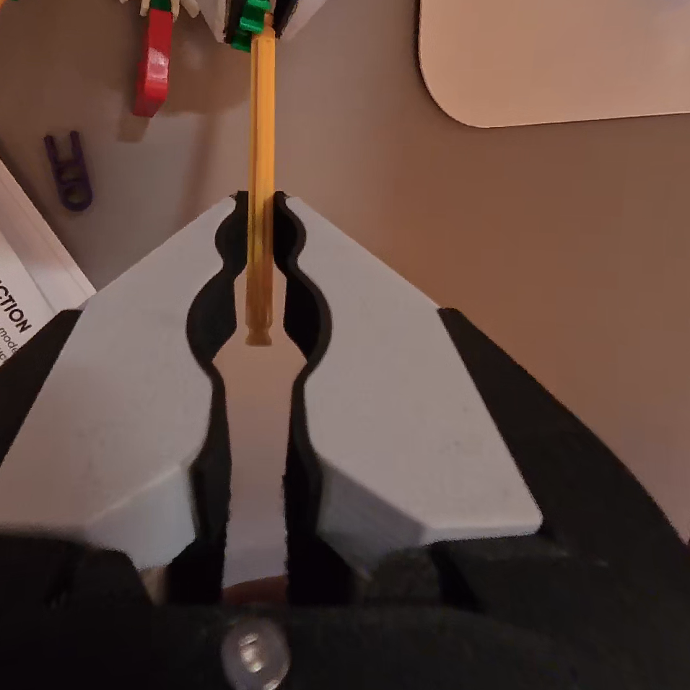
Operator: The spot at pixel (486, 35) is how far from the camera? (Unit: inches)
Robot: 7.6 in
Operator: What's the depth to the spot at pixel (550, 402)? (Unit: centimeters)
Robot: 8.6 cm
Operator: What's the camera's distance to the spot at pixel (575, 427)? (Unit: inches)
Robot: 3.3 in
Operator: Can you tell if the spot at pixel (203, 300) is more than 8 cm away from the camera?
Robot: yes
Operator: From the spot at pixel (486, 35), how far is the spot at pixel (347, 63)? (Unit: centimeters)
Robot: 5.1 cm
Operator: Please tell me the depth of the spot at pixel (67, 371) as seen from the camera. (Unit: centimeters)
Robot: 7.9 cm
